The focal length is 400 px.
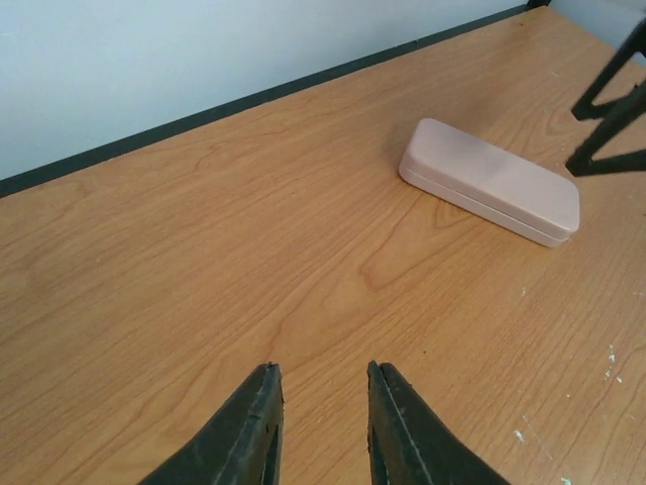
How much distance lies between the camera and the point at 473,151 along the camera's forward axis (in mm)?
362

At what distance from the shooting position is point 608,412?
27.7 cm

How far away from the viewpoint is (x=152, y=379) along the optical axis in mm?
228

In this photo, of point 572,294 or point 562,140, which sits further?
point 562,140

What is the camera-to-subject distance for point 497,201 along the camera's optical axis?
340 millimetres

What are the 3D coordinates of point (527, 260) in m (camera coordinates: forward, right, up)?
(0.343, 0.182, -0.014)

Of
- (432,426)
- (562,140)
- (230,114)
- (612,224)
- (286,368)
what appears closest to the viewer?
(432,426)

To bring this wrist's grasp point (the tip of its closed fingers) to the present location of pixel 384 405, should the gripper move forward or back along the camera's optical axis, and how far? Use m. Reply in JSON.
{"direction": "back", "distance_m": 0.019}

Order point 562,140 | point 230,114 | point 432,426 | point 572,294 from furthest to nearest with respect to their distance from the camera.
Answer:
1. point 562,140
2. point 230,114
3. point 572,294
4. point 432,426

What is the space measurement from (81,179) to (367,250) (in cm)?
22.4

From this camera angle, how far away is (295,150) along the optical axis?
0.359m

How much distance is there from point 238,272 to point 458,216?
203 mm

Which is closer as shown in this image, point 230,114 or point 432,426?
point 432,426

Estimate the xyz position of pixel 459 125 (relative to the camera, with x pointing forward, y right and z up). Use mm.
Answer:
(435, 155, 130)

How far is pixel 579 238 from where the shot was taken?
14.73 inches

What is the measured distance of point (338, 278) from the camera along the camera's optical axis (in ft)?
0.960

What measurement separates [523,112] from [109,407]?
0.517 metres

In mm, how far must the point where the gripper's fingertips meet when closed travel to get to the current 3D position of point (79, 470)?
179

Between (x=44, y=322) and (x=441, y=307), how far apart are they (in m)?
0.263

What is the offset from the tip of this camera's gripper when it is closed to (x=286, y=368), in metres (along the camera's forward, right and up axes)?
(0.153, -0.022, -0.043)

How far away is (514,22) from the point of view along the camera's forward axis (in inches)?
24.75

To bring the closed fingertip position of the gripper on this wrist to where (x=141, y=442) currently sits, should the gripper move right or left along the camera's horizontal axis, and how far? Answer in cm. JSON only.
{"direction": "left", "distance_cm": 9.7}

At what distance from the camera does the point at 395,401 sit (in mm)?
71

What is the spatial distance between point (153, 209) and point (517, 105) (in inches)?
17.39

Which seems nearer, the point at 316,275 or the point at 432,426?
the point at 432,426

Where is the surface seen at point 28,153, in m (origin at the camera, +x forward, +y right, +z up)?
(0.299, -0.223, 0.069)

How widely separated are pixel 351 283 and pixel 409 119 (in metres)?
0.219
